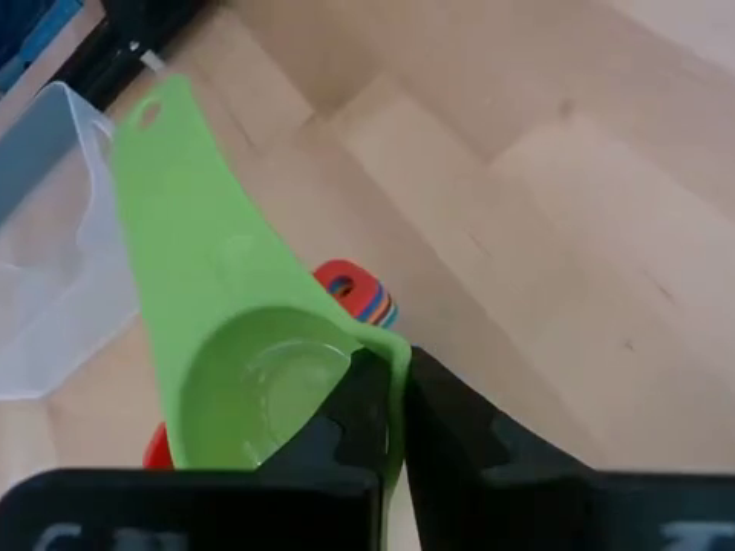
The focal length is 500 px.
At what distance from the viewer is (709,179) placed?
20.7 centimetres

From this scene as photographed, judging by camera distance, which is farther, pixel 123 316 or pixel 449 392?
pixel 123 316

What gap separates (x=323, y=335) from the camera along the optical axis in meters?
0.123

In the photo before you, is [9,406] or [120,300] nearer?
[120,300]

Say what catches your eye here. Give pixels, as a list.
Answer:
- clear basket (2, 291)

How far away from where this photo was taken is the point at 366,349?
4.15 inches

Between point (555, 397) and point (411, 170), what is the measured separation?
13.5cm

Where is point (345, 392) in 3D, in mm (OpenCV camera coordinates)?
(-4, 19, 81)

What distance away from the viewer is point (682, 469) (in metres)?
0.181

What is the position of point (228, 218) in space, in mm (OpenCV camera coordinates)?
(-38, -15, 133)

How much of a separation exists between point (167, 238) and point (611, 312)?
172 mm

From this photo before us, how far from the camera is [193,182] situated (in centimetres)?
13.9

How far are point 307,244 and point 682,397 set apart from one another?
0.191m

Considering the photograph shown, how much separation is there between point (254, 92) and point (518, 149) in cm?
19.6

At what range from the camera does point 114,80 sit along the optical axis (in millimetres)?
418

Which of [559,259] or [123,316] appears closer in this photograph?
[559,259]

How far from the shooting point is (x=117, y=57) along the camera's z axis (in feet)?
1.357

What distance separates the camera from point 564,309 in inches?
8.43
